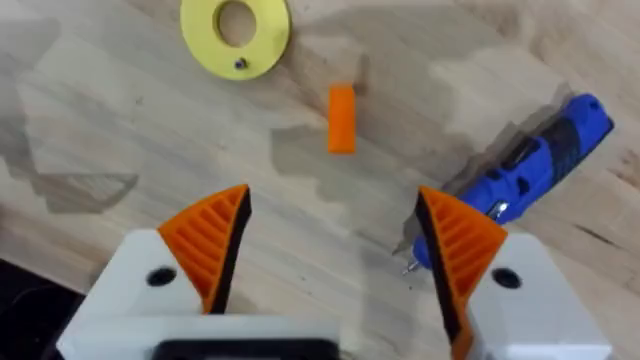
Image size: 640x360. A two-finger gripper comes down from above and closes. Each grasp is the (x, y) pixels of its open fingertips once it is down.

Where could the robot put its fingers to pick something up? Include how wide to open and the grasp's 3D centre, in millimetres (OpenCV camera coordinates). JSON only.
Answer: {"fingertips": [[314, 116], [367, 116]], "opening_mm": 41, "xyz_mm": [13, -45, 283]}

